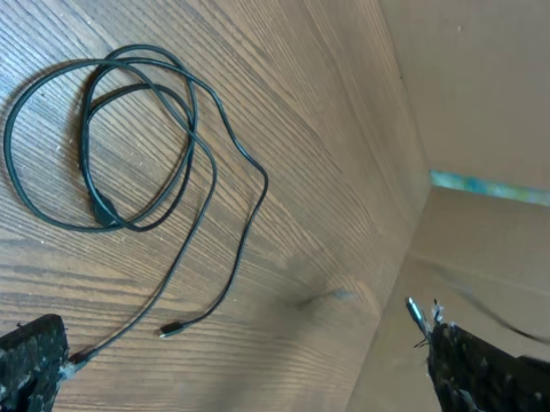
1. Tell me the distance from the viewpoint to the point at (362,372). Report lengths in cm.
Its depth is about 94.8cm.
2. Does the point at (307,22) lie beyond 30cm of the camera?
Yes
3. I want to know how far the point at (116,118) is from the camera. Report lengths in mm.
The point at (116,118) sits about 297mm away.
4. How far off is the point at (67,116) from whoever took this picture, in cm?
26.7cm or so.
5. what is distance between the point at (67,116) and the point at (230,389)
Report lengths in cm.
About 41.9cm.
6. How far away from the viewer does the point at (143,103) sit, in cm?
Approximately 31.4cm.
